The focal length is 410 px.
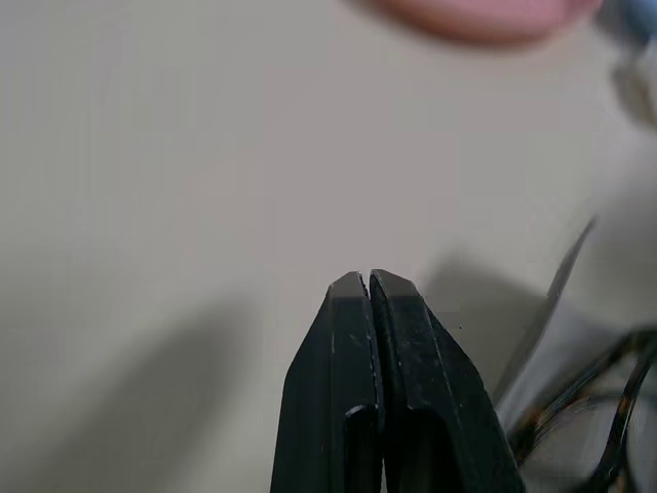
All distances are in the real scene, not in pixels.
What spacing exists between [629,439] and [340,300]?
0.139m

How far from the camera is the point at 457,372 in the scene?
65 mm

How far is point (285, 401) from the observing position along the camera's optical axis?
0.206ft

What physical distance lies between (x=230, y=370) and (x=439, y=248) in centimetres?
10.0

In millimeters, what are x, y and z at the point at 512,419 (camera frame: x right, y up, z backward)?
(65, -61, -142)

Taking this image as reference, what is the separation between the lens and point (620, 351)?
160 mm

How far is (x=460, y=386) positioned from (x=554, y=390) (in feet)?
0.369

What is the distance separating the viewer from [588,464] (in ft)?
0.454

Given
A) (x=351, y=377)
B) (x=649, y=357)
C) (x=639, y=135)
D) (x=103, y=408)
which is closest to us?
(x=351, y=377)

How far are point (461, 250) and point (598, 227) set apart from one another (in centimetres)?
7.7

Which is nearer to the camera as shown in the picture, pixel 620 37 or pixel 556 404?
pixel 556 404

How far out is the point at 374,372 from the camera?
6.3 cm

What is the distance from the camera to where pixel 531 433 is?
14.1 centimetres

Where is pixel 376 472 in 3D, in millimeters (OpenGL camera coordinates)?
(7, -35, -62)

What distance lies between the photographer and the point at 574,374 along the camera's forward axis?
6.03 inches

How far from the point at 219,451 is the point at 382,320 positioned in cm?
7.4

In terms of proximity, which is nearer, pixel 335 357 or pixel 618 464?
pixel 335 357

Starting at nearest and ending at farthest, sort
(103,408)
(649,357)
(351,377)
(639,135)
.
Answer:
(351,377), (103,408), (649,357), (639,135)

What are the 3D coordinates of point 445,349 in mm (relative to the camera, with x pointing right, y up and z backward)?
(20, -17, -68)

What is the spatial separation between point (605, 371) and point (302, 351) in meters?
0.144

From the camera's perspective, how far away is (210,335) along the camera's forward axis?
137mm

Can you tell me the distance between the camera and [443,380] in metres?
0.062

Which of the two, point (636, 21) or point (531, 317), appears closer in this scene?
point (531, 317)
